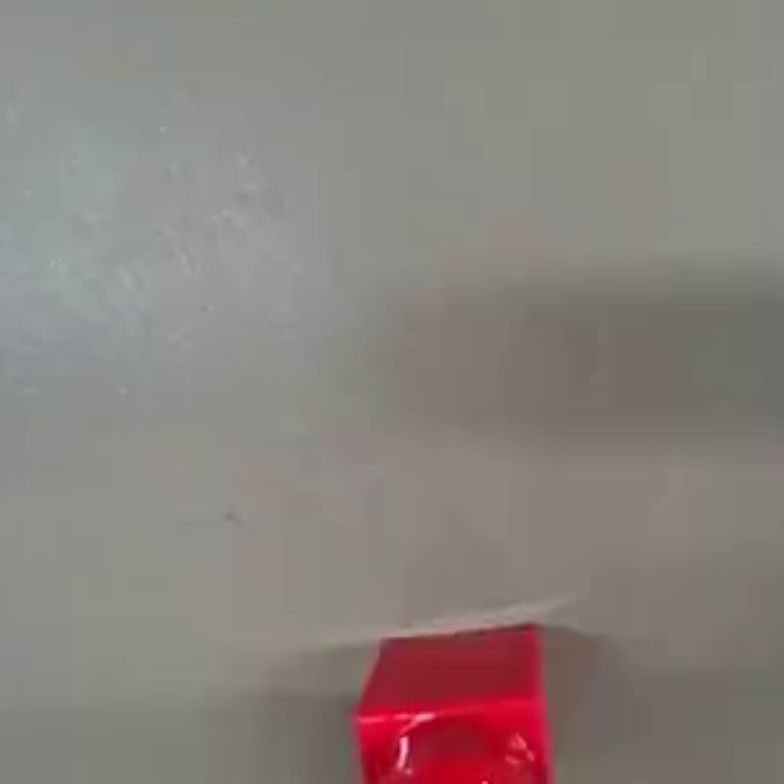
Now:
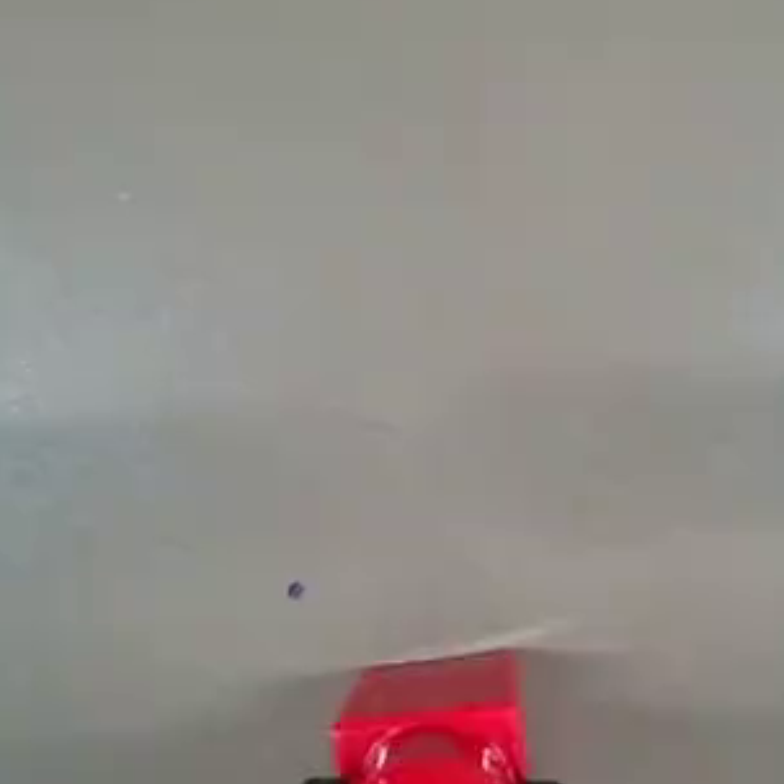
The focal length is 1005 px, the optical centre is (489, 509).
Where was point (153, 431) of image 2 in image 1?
out of view
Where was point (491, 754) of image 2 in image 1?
moved
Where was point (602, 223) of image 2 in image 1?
out of view
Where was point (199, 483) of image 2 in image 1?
out of view
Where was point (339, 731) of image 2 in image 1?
moved
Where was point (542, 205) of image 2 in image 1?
out of view
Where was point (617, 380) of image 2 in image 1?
out of view
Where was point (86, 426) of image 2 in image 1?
out of view
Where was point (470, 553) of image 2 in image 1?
out of view
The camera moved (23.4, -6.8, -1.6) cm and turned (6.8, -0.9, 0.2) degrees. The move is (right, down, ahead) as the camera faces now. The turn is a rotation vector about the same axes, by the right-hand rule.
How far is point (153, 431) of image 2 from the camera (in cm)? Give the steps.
Same point in image 1: out of view, so can't triangulate
Estimated depth ≈ 19.7 cm
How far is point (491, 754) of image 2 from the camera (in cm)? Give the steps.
Same point in image 1: it moved, so can't triangulate
Estimated depth ≈ 15.3 cm
